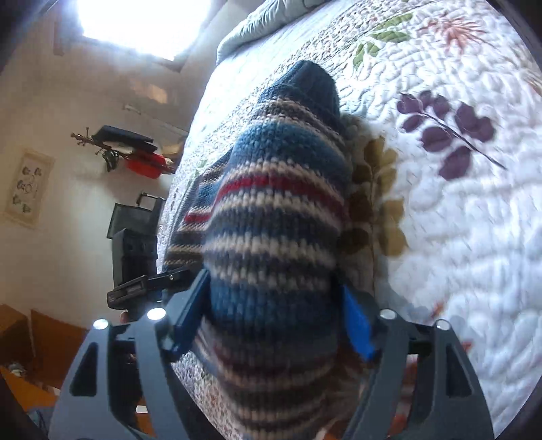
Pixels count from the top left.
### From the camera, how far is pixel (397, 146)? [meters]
0.125 m

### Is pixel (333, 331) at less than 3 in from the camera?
no

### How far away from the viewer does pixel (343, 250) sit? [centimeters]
14.5 cm

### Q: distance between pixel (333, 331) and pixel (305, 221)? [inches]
2.6 in

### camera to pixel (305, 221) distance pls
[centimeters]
10.2 cm

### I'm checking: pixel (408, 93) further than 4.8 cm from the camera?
yes

